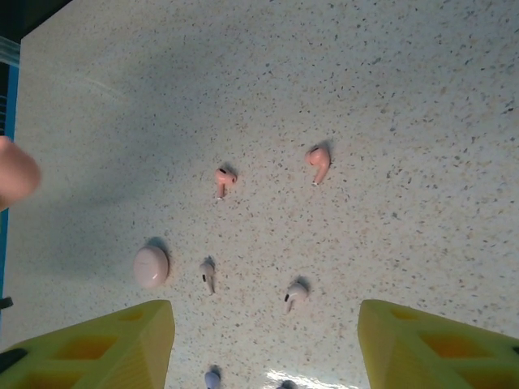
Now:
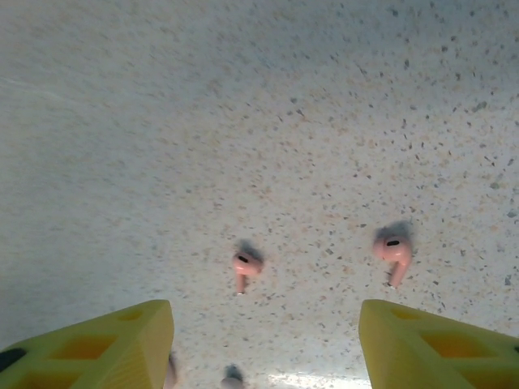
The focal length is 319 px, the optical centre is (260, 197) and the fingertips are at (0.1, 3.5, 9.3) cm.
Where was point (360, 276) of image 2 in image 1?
[298, 180]
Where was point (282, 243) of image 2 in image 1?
[251, 162]
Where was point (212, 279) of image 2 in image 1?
[203, 192]
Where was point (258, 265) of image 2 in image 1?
[234, 176]
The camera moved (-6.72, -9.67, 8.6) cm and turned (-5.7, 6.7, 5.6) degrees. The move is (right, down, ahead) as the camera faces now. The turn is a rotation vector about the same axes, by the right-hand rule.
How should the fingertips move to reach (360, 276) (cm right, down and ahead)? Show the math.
In image 1: (298, 180)
Lens distortion: small
Corrected for the turn = (298, 180) rotated by (5.7, -6.7, -5.6) degrees = (257, 146)
Parallax in y = 146 - 276 = -130 px
Pixels from centre = 146 - 197 = -51 px
Depth = (focal length * move down - pixels from centre * move ahead) / parallax = (319 * (-9.67) - (-51) * 8.6) / (-130) = (-3084.73 - (-438.6)) / (-130) = -2646.13 / (-130) = 20.4 cm
Right of the camera = (x - centre x) * depth / focal length = (360 - 260) * 20.4 / 319 = 6.4 cm
Down from the camera = (y - centre y) * depth / focal length = (276 - 197) * 20.4 / 319 = 5.1 cm
Offset = (right, down, depth) - fingertips = (6.4, 5.1, 20.4) - (0.1, 3.5, 9.3) = (6.3, 1.6, 11.1) cm
Between the fingers? no
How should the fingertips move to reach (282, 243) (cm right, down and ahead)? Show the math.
In image 1: (251, 162)
Lens distortion: small
Corrected for the turn = (251, 162) rotated by (5.7, -6.7, -5.6) degrees = (208, 132)
Parallax in y = 132 - 243 = -111 px
Pixels from centre = 132 - 197 = -65 px
Depth = (focal length * move down - pixels from centre * move ahead) / parallax = (319 * (-9.67) - (-65) * 8.6) / (-111) = (-3084.73 - (-559)) / (-111) = -2525.73 / (-111) = 22.8 cm
Right of the camera = (x - centre x) * depth / focal length = (282 - 260) * 22.8 / 319 = 1.6 cm
Down from the camera = (y - centre y) * depth / focal length = (243 - 197) * 22.8 / 319 = 3.3 cm
Offset = (right, down, depth) - fingertips = (1.6, 3.3, 22.8) - (0.1, 3.5, 9.3) = (1.5, -0.2, 13.5) cm
Between the fingers? no
